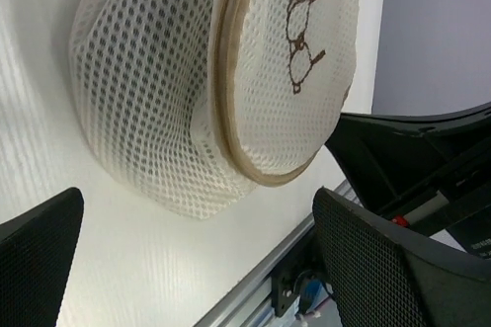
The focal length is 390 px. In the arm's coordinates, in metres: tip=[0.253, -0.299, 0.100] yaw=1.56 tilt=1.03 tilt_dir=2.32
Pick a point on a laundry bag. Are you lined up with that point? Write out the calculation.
Laundry bag: pixel (159, 70)
Going straight down, the gripper lands at: (68, 159)
Gap right in the image: about 0.012 m
Gap up in the image: about 0.047 m
Image right, in the arm's axes = (cos(yaw), sin(yaw)) = (cos(1.56), sin(1.56)) = (0.011, 1.000)
Image up, in the arm's axes = (-sin(yaw), cos(yaw)) = (-1.000, 0.011)
Move = gap right * image right + gap up * image up = 0.012 * (0.011, 1.000) + 0.047 * (-1.000, 0.011) = (-0.047, 0.013) m
New position = tip + move = (0.253, -0.299) + (-0.047, 0.013) = (0.206, -0.286) m
Length of the move = sqrt((-0.047)^2 + 0.013^2) = 0.049 m
Lined up (within 0.02 m)? 0.049 >= 0.02, so no
